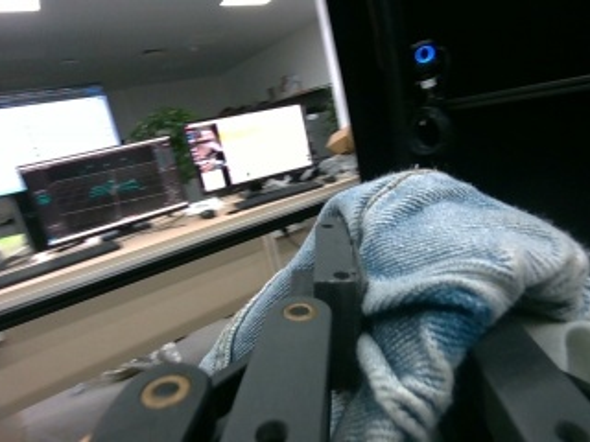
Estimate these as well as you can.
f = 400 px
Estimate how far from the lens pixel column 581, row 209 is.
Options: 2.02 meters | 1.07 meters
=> 1.07 meters
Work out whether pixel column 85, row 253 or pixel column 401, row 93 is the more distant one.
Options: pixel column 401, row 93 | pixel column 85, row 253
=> pixel column 85, row 253
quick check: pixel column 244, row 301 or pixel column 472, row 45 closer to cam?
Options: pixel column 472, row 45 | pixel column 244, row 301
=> pixel column 472, row 45
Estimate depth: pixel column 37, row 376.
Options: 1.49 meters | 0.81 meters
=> 1.49 meters
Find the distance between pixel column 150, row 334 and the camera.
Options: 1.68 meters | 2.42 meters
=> 1.68 meters
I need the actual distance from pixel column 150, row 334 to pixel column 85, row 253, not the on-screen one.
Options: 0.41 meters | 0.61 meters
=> 0.41 meters
